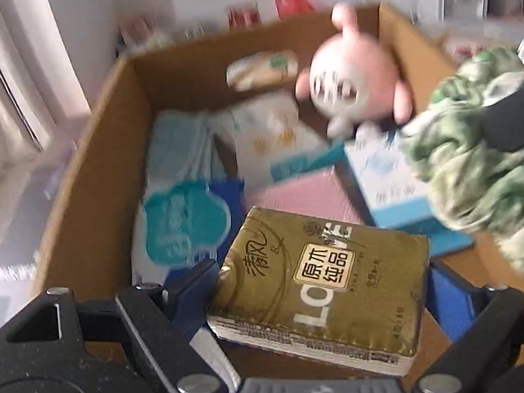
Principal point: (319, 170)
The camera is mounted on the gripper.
Prompt: Tell me the coordinates of the pink plush toy in the camera's frame of reference, where the axes are x right, y down, z forward, in m.
Response: 0.029, -0.083, 0.375

Prompt: Estimate where the gold tissue pack is relative to the camera in 3D, returning x, y, z in m with axes x right, y down, z forward.
Response: 0.001, 0.036, 0.126

